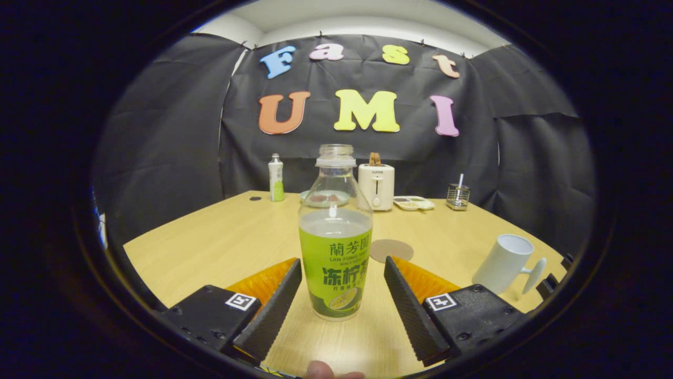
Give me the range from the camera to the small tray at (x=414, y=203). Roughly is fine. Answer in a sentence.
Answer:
That's 60 centimeters.
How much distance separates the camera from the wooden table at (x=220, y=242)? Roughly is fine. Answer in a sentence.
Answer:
The camera is 28 centimeters from the wooden table at (x=220, y=242).
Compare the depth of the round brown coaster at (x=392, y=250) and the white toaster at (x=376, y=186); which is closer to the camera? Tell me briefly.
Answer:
Going with the round brown coaster.
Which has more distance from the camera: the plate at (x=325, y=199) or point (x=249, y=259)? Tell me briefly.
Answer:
Probably point (x=249, y=259).
